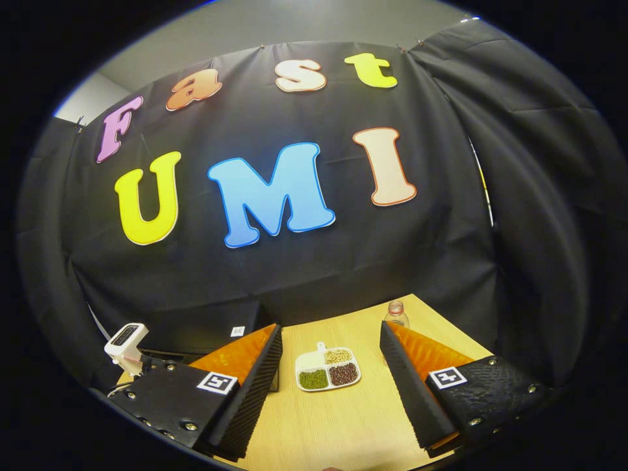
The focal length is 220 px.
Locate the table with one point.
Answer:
[330, 425]

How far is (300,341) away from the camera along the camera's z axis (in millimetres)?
578

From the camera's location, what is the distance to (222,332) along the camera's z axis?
15.60 inches

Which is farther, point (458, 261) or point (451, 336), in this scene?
point (458, 261)

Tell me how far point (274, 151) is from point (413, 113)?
55.4 centimetres

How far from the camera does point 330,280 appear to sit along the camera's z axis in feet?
2.153

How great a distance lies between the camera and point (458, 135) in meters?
0.604

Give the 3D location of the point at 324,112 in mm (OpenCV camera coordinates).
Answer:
(27, -455, 574)

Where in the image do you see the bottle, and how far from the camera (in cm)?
[396,314], 37.1 cm

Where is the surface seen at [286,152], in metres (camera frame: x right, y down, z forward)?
(-0.085, -0.278, 0.575)

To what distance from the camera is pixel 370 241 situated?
25.58 inches

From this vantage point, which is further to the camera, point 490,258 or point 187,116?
point 490,258

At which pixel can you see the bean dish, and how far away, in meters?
[328, 369], 0.415 meters

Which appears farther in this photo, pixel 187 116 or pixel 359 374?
pixel 187 116

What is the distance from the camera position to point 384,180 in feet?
2.044

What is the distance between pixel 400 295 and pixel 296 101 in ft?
2.828

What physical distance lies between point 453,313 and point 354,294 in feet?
1.537

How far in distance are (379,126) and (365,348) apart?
79.1cm

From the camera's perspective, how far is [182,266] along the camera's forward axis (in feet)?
1.895

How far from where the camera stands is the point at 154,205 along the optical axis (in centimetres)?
52.8
